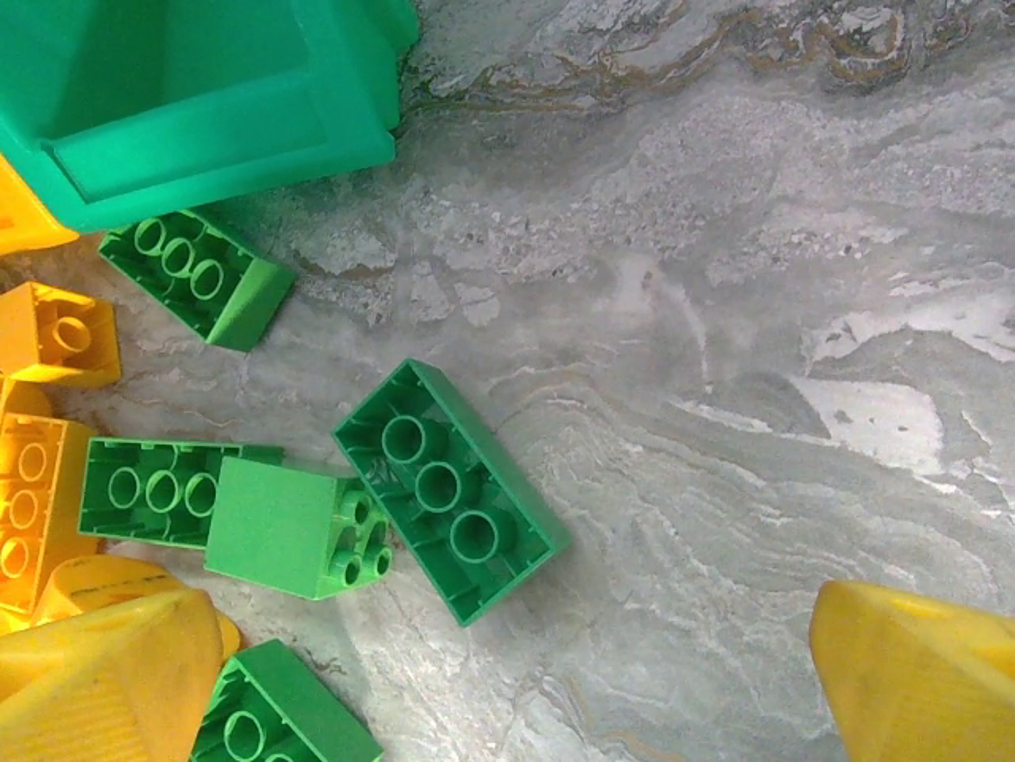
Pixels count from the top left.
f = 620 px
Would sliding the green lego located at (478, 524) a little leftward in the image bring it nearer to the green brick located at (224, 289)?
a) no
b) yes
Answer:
b) yes
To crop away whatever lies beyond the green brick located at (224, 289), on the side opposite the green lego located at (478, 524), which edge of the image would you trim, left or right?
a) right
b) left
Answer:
b) left
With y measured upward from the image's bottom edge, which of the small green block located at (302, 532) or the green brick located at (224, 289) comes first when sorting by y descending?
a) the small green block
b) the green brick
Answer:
b) the green brick
